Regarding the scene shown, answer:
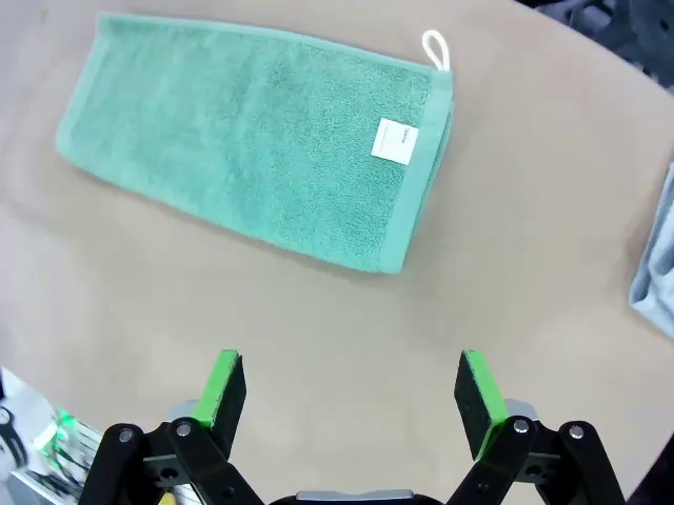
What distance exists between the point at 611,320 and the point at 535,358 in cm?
9.1

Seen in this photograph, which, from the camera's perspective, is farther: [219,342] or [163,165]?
[219,342]

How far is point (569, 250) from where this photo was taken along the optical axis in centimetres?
30.1

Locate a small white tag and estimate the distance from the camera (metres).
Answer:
(394, 143), 0.297 metres

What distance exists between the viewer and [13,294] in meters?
0.37

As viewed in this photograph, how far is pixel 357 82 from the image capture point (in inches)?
11.47

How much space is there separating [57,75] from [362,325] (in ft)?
1.42

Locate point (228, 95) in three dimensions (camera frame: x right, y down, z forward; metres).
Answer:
(-0.096, -0.143, 0.301)

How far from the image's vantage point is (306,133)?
303 mm

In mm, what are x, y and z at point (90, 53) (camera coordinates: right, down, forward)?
(-266, -222, 303)

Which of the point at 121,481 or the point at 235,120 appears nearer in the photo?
the point at 121,481

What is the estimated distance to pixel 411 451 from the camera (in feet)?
1.15

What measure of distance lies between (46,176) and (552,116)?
51.9 centimetres

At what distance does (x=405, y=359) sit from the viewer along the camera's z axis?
332mm

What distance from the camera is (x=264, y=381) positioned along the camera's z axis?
0.35 m

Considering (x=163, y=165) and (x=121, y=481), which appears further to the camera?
(x=163, y=165)

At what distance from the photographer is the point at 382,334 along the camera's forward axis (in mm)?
330

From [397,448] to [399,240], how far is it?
0.702 ft
